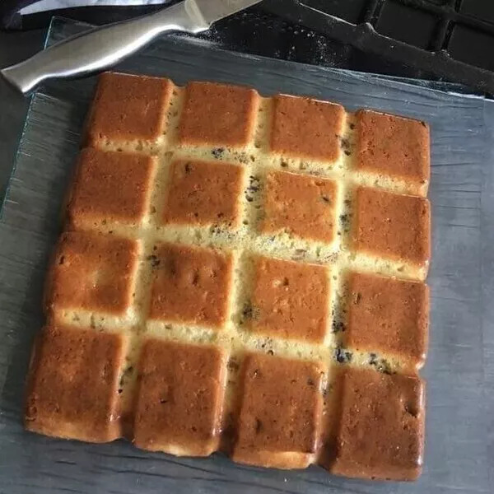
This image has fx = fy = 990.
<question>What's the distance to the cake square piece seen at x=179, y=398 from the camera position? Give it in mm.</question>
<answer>~511 mm</answer>
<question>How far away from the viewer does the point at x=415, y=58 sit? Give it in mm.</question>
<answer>~586 mm</answer>
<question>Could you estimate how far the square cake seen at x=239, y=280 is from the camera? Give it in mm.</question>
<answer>~538 mm</answer>
